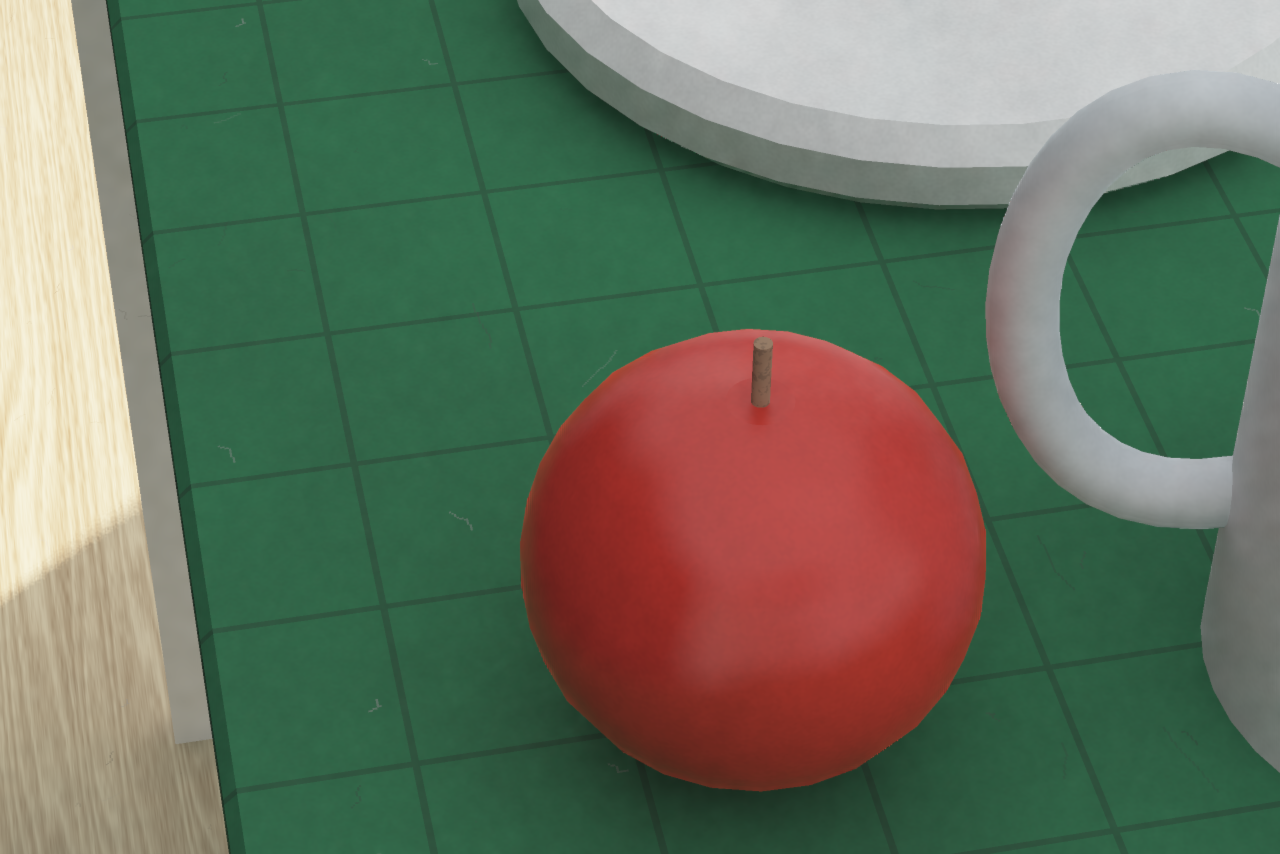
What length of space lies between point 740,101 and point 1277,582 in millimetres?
145

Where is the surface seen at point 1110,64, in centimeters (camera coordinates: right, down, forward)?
(8.0, -6.2, 52.9)

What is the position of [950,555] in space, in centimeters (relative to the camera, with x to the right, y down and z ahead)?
(4.1, 1.7, 40.8)

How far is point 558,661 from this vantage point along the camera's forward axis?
41.5cm

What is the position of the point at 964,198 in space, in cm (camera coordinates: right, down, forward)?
(5.4, -3.8, 52.1)

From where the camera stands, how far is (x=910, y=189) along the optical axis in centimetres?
52.0

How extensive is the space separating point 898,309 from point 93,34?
0.883 m

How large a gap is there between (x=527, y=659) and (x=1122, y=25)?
166 mm

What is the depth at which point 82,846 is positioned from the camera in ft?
5.247

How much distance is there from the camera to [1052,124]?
517 mm

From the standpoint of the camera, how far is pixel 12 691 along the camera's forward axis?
1.676 m

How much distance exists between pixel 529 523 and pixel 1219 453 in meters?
0.125

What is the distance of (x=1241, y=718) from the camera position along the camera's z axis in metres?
0.442

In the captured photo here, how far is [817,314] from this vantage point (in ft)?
1.668

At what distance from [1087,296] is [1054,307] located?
3.77 inches

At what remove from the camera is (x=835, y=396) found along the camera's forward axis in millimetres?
409

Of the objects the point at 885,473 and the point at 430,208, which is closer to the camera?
the point at 885,473

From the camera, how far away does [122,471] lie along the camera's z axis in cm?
180.0

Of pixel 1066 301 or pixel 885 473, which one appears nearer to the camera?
pixel 885 473

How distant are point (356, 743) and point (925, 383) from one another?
0.115 m

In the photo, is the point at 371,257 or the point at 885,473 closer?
the point at 885,473
